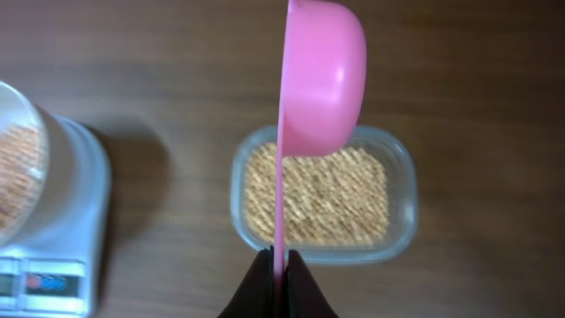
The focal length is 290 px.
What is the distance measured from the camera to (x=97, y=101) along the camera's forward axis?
36.0 cm

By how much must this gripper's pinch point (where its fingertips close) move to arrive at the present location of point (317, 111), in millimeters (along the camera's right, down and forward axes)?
(14, -52, 13)

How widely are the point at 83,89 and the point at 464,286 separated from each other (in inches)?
19.79

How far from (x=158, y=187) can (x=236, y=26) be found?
225 mm

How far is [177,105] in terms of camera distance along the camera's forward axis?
35.3 centimetres

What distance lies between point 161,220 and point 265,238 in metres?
0.143

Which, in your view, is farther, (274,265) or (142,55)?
(142,55)

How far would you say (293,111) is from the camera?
0.108m

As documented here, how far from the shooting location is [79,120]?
35.6cm

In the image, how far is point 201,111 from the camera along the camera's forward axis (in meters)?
0.349

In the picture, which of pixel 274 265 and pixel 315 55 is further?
pixel 315 55

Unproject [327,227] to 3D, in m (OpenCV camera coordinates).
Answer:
(0.045, 0.065, 0.271)

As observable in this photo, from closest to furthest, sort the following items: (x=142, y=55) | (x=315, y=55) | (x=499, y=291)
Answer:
1. (x=315, y=55)
2. (x=499, y=291)
3. (x=142, y=55)

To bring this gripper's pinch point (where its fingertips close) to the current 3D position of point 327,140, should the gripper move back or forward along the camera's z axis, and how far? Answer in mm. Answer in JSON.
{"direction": "forward", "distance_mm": 21}

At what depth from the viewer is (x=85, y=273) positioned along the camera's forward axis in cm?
30.0

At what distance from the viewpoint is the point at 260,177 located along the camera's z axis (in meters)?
0.265

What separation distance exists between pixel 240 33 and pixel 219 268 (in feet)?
0.942

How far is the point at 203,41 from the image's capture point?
368mm

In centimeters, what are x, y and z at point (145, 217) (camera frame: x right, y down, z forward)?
(-15.5, 6.8, 32.8)

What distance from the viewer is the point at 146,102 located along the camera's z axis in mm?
356

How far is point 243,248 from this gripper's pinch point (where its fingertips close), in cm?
23.4

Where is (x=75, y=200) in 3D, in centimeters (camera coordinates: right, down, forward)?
(-21.4, 4.4, 29.7)

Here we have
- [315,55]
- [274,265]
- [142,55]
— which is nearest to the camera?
[274,265]

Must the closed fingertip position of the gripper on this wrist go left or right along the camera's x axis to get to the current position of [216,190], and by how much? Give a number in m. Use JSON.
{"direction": "left", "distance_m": 0.072}

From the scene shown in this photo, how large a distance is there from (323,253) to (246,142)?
0.120 m

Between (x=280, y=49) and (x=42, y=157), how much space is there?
0.890ft

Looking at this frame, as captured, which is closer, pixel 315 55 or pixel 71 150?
pixel 315 55
